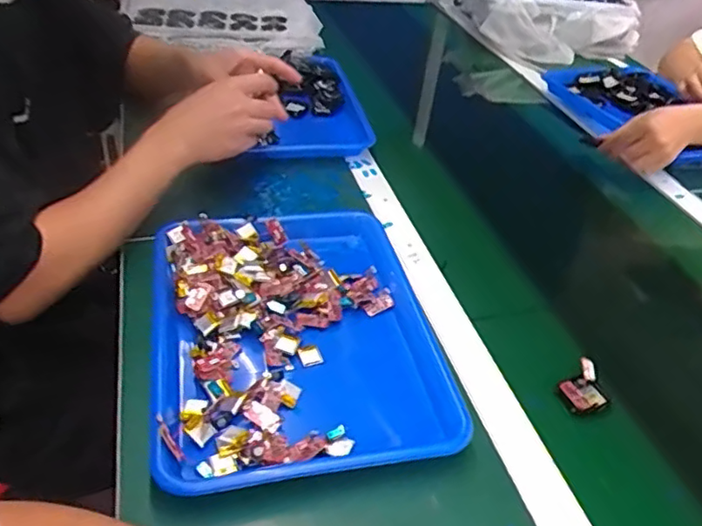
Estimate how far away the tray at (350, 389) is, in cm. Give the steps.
Opposite edges: (150, 420), (472, 420)
Real size ≈ 30.6 cm
Apparent size = 472 - 150 = 322 px
Focal length ≈ 620 px
Distance from the camera = focal length × real size / apparent size = 620 × 30.6 / 322 = 58.9 cm
